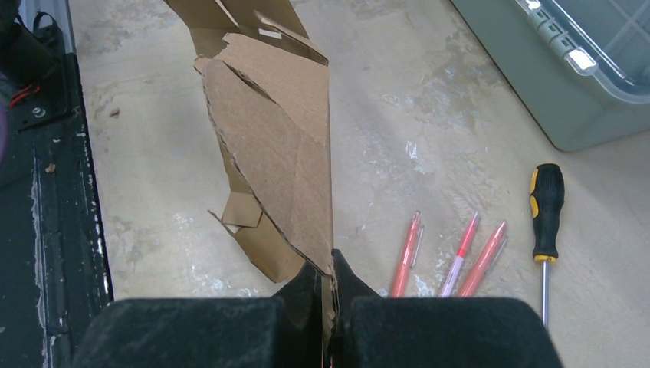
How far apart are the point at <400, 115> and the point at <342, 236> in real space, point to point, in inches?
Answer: Roughly 6.6 in
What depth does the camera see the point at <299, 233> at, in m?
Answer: Roughly 0.093 m
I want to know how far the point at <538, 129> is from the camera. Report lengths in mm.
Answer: Roughly 384 mm
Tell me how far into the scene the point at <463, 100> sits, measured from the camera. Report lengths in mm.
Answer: Roughly 409 mm
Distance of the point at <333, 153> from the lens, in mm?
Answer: Roughly 392 mm
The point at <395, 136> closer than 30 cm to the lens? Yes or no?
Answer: No
